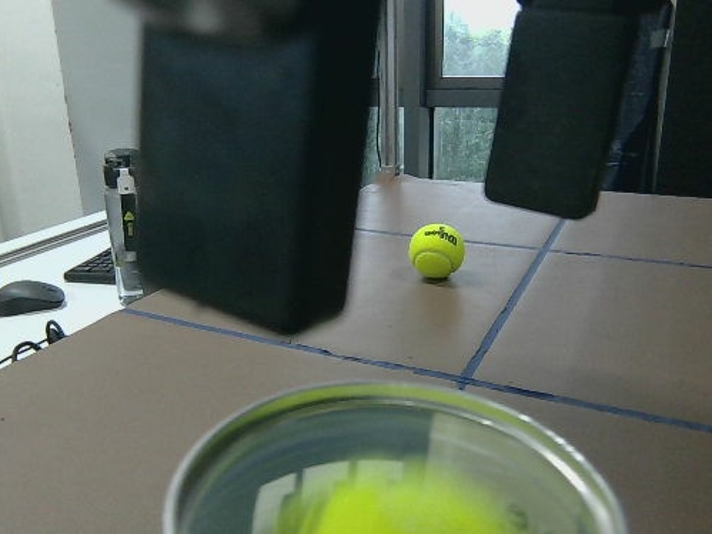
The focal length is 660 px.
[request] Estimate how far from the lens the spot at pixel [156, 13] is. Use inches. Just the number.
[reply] 3.4
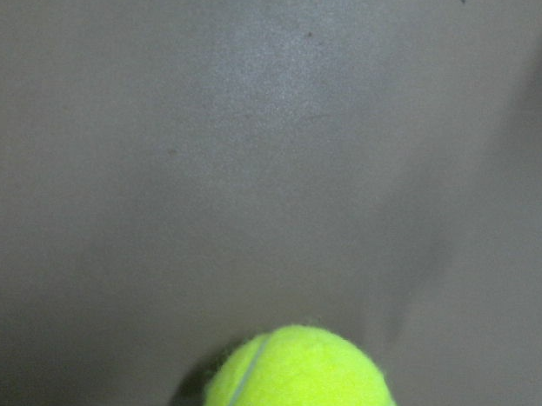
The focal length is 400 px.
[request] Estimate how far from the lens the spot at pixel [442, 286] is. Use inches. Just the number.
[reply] 7.8
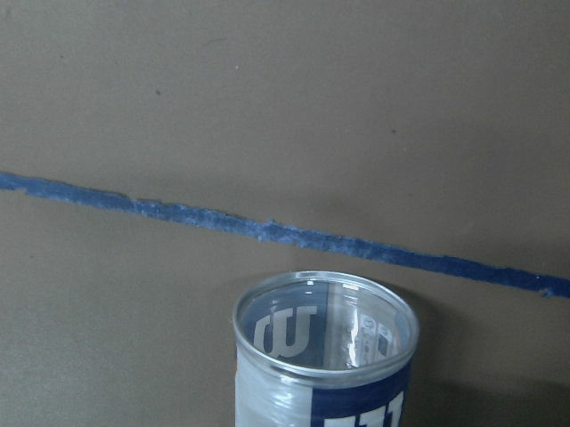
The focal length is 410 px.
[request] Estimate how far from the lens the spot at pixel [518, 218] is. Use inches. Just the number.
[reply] 7.5
